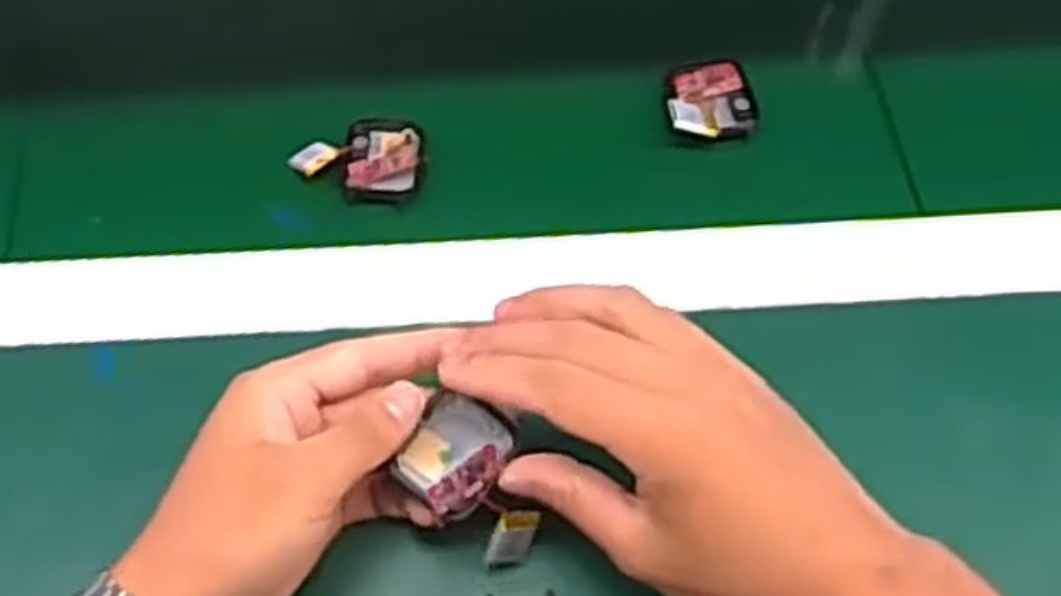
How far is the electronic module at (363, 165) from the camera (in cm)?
55.8
